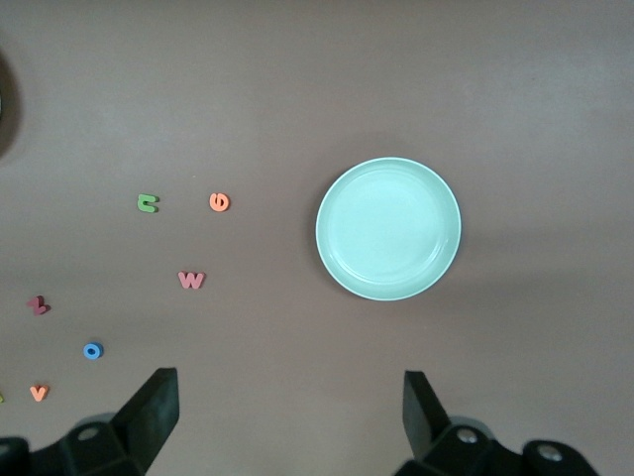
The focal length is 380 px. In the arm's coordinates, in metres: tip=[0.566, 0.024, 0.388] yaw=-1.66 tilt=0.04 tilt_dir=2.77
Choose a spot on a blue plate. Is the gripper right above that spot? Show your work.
Blue plate: pixel (388, 217)
Where the gripper would land: (312, 238)
Gap right in the image: about 0.107 m
Gap up in the image: about 0.030 m
Image right, in the arm's axes = (cos(yaw), sin(yaw)) = (cos(-1.66), sin(-1.66)) = (-0.089, -0.996)
Image up, in the arm's axes = (-sin(yaw), cos(yaw)) = (0.996, -0.089)
Move = gap right * image right + gap up * image up = 0.107 * (-0.089, -0.996) + 0.030 * (0.996, -0.089) = (0.020, -0.109) m
Target = tip + move = (0.566, 0.024) + (0.020, -0.109) = (0.586, -0.085) m
Length of the move = sqrt(0.020^2 + (-0.109)^2) = 0.111 m
Lined up (within 0.02 m)? 0.111 >= 0.02, so no
